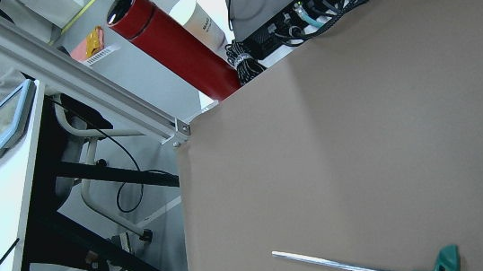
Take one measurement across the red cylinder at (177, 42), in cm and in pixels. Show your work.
Actual span ≈ 6.0 cm
Edges: (161, 63), (187, 31)
Apparent span = √((187 − 161)² + (63 − 31)²) = 41 px
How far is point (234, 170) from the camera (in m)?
0.549
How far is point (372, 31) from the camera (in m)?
0.501
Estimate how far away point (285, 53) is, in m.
0.681
